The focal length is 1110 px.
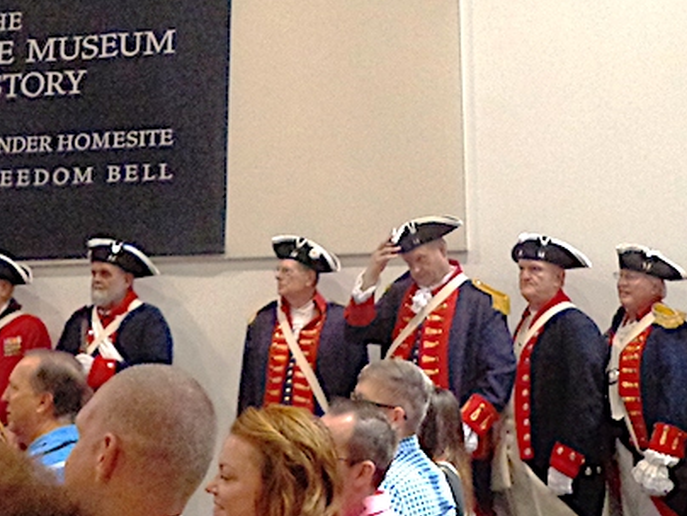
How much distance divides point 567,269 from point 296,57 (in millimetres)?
1927

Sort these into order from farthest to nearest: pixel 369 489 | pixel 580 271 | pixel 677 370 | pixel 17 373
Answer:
1. pixel 580 271
2. pixel 677 370
3. pixel 17 373
4. pixel 369 489

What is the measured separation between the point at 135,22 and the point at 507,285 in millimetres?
2630

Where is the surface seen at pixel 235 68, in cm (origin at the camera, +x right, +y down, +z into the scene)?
(-61, -107, 628)

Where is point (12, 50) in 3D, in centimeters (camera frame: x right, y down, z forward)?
(-194, -122, 660)

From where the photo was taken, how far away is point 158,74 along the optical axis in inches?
250

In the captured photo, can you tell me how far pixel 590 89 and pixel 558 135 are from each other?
12.0 inches

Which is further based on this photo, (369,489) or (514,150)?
(514,150)

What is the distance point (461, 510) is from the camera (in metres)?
3.61

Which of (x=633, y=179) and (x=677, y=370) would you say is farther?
(x=633, y=179)

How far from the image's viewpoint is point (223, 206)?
6.13m

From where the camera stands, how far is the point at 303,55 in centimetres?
618

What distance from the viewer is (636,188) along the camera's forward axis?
569 centimetres

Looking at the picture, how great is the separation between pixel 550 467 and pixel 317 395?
1149 millimetres

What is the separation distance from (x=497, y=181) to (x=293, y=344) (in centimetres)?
141

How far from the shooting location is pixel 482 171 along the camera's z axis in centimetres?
590

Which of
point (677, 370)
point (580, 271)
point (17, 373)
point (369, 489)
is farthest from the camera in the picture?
point (580, 271)

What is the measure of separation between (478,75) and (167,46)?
5.88 feet

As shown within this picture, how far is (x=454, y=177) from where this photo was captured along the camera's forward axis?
5851mm

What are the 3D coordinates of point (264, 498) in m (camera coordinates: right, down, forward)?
(-0.15, 0.47, 2.23)

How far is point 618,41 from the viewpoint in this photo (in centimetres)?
585

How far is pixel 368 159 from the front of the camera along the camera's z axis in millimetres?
5971

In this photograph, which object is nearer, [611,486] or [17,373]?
[17,373]
